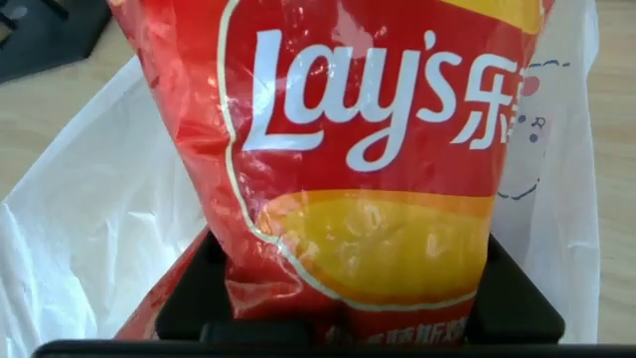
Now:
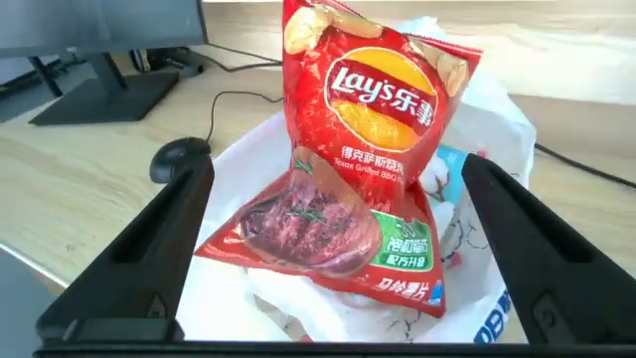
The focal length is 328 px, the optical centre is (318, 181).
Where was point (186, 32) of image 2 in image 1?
out of view
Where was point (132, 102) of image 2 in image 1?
[75, 35]
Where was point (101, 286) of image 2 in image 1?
on the gripper
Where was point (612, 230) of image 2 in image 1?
out of view
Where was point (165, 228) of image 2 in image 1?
on the gripper
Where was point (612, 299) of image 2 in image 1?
on the gripper
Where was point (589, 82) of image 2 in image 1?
out of view
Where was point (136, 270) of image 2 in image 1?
on the gripper
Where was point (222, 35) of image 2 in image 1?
out of view
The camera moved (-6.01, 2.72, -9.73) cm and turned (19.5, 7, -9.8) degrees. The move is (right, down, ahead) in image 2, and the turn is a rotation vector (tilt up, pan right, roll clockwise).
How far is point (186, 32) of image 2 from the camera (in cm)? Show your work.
Same point in image 1: out of view, so can't triangulate
Depth ≈ 49.2 cm
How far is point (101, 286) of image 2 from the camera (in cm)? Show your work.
Same point in image 1: it moves with the camera, so can't triangulate
Depth ≈ 6.9 cm
